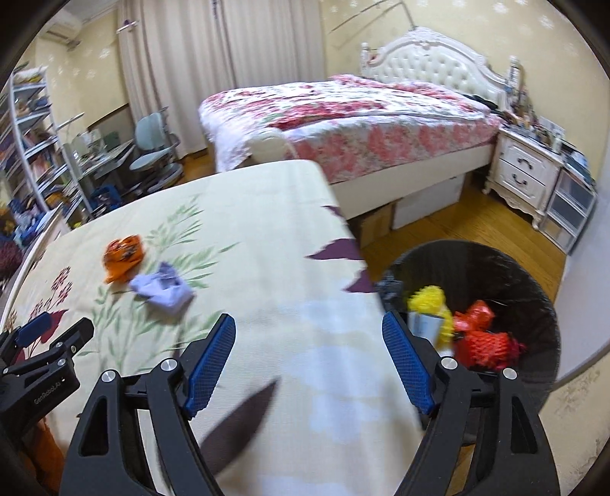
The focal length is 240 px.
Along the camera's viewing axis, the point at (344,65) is 8 ft out.
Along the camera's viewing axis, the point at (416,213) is 4 ft out.
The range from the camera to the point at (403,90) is 5 ft.
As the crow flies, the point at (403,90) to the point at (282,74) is 5 ft.
